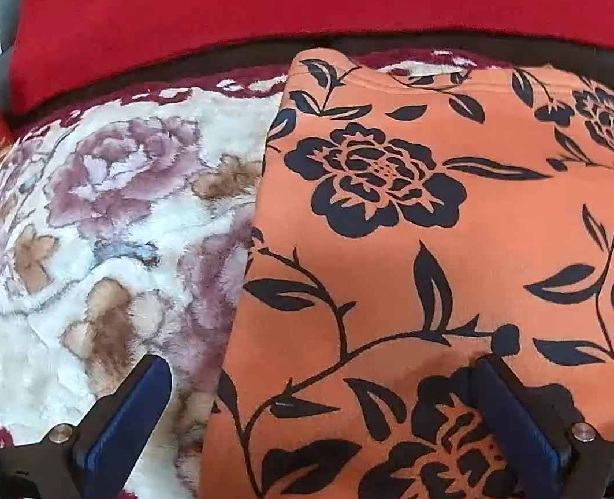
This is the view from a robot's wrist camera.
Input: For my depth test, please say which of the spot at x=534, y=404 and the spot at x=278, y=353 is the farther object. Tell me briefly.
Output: the spot at x=278, y=353
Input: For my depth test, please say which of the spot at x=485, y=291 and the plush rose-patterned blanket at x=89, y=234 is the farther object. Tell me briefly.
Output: the plush rose-patterned blanket at x=89, y=234
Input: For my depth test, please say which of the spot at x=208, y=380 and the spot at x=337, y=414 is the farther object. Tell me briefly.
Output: the spot at x=208, y=380
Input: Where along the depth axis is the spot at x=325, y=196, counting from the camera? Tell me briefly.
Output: 6.3 inches or so.
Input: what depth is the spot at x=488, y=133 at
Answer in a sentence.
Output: I'd say 6.8 inches.
